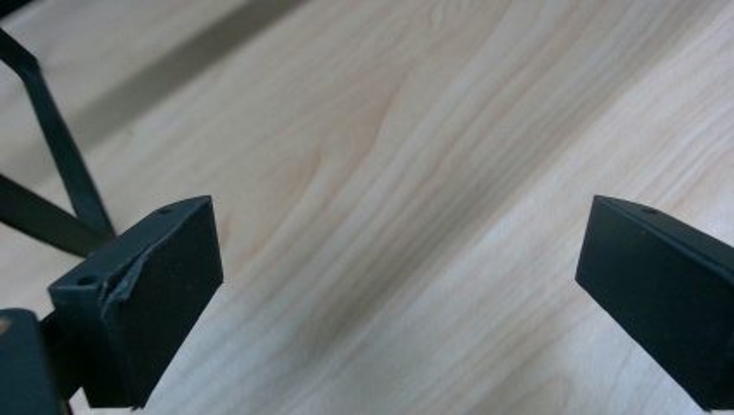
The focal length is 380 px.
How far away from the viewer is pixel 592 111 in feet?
0.610

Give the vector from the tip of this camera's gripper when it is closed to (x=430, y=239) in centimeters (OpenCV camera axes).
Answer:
(1.9, 0.7, 6.0)

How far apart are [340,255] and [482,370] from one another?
0.078 m

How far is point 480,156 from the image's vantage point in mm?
187

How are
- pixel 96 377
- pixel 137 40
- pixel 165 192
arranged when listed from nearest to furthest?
pixel 96 377 < pixel 165 192 < pixel 137 40

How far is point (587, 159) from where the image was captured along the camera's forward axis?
17.5cm

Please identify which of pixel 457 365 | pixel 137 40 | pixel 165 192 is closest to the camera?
pixel 457 365

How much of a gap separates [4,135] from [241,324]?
0.836 ft

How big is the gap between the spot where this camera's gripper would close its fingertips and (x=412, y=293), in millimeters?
60

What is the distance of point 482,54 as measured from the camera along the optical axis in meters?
0.219

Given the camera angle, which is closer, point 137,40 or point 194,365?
point 194,365

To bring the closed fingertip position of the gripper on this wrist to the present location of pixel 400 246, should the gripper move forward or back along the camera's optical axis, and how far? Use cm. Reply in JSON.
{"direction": "forward", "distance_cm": 6.1}

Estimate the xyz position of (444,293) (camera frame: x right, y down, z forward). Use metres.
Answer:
(0.033, 0.037, 0.162)

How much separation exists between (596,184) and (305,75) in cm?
17.7

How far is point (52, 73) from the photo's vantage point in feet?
1.005

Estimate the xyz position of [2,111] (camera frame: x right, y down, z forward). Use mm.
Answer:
(-282, -75, 289)

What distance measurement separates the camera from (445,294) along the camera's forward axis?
16.1 centimetres

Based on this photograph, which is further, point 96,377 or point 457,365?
point 457,365

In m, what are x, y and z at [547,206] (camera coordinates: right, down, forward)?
(0.082, -0.001, 0.171)

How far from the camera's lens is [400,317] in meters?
0.160

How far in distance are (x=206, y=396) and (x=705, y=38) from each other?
29.9 centimetres

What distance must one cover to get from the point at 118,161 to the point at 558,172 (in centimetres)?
25.7

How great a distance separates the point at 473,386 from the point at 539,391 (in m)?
0.023

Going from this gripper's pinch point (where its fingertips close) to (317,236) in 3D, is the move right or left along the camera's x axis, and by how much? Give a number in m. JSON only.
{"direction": "left", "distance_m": 0.034}

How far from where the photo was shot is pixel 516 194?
175mm

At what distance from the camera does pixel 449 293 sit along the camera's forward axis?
0.530ft
